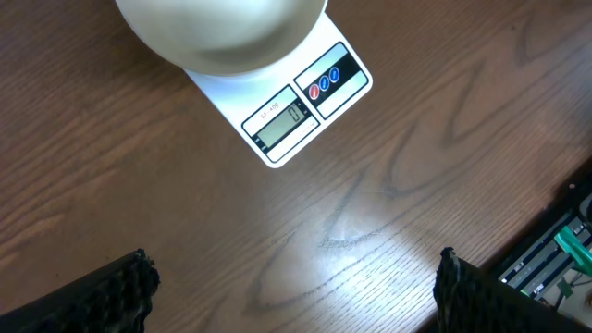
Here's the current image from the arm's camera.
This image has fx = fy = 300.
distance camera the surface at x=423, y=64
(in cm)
35.4 cm.
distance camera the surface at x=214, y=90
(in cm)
30.8 cm.
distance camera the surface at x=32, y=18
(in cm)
30.3 cm.
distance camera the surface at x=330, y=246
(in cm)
35.1 cm.
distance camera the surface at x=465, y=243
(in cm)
37.0 cm.
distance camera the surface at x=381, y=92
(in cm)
34.9 cm.
